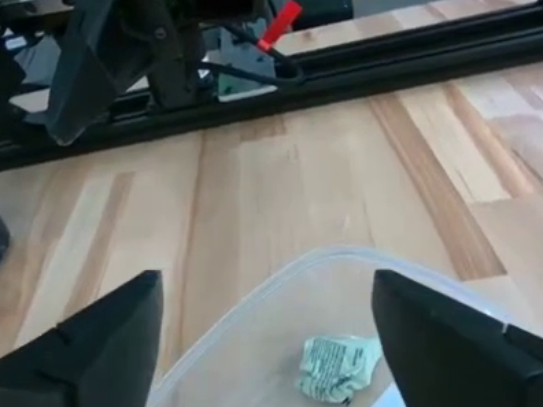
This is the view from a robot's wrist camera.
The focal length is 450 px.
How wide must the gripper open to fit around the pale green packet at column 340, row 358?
Around 0.031 m.

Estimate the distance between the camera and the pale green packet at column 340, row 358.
Around 0.195 m.

